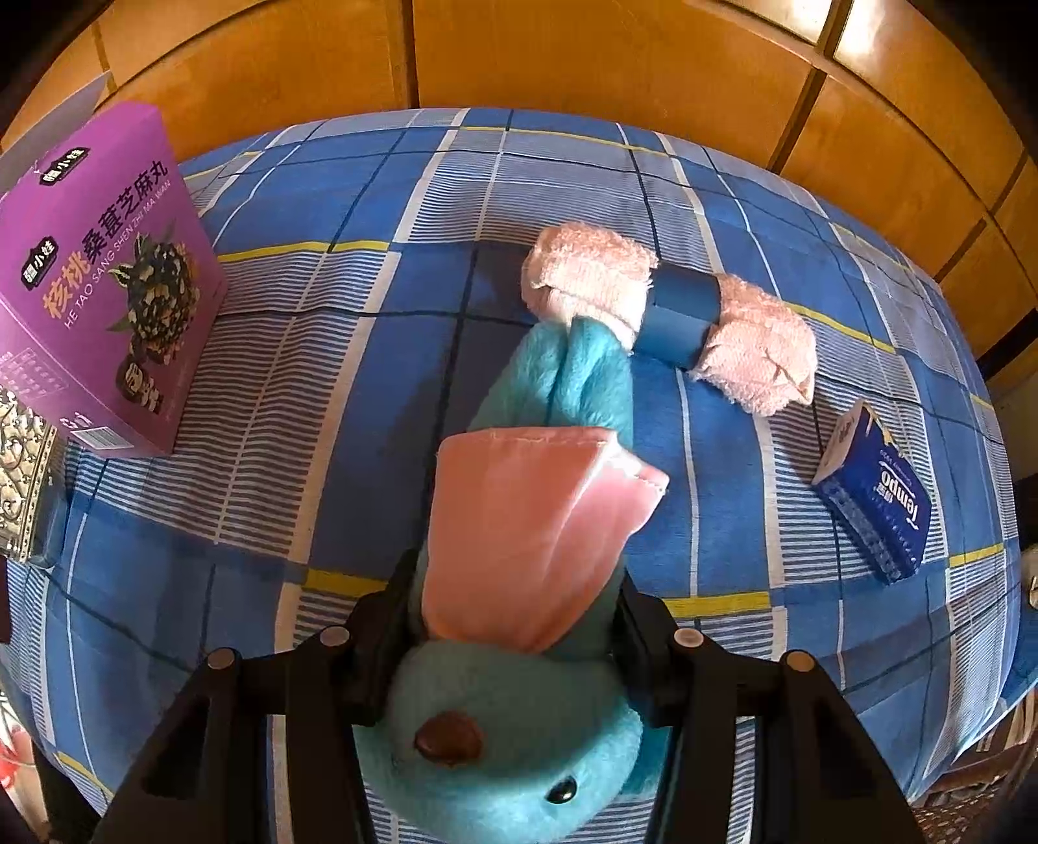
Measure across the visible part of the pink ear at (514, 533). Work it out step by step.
Physical span ≈ 4.7 cm
Edges: (430, 523), (624, 548)
Span in pixels = √((624 − 430)² + (548 − 523)²) = 196 px
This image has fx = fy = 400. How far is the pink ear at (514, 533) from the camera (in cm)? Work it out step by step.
Depth = focal length × physical span / span in pixels = 400 × 4.7 / 196 = 9.6 cm
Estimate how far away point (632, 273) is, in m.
0.13
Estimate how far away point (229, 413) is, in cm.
13.6
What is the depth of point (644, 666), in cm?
7.0
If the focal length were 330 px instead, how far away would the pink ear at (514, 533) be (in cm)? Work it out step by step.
Depth = focal length × physical span / span in pixels = 330 × 4.7 / 196 = 7.9 cm
